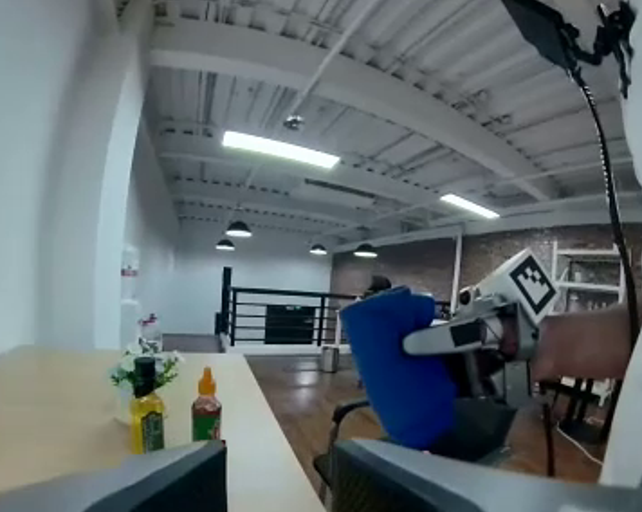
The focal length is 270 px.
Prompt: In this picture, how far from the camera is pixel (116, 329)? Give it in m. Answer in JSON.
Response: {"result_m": 1.417}

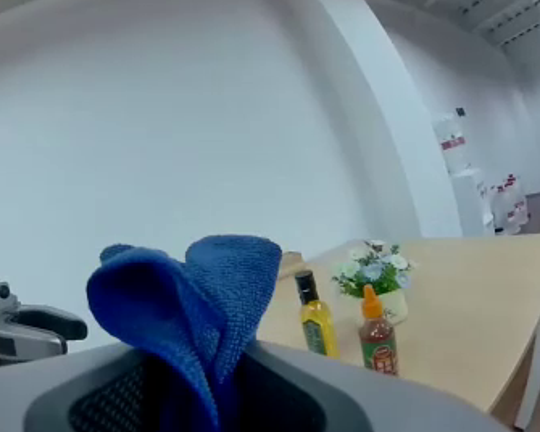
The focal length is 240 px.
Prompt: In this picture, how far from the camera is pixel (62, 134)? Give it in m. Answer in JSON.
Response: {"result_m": 0.821}

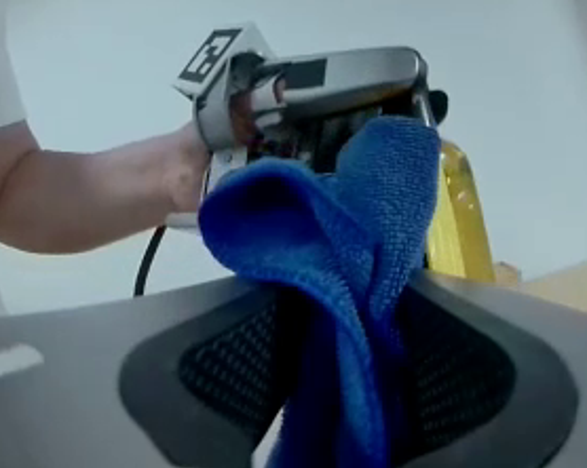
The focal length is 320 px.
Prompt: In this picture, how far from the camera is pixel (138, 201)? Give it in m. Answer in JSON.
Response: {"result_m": 0.234}

